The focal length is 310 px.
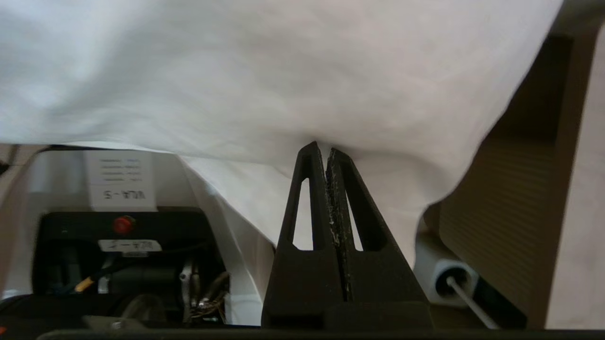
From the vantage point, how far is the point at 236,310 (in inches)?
21.12

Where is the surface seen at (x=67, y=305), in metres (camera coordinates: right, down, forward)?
(-0.281, 0.160, 0.360)

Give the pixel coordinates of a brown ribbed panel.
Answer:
[496,213]

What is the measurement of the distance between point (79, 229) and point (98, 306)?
215 millimetres

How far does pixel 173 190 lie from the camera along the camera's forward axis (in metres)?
0.502

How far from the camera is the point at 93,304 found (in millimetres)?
368

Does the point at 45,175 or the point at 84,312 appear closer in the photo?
the point at 84,312

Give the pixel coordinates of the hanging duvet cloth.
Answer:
(283, 71)

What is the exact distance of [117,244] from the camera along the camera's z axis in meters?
0.524

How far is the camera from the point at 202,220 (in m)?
0.511

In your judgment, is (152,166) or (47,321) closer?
(47,321)

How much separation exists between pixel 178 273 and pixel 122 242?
0.124 m

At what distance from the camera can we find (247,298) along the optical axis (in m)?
0.535

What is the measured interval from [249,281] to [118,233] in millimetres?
238

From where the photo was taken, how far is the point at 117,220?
508 millimetres

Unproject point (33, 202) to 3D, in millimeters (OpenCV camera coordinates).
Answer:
(-452, 52, 505)

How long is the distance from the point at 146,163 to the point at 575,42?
54.1 centimetres

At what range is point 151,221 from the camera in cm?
51.3

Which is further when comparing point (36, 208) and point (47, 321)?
point (36, 208)
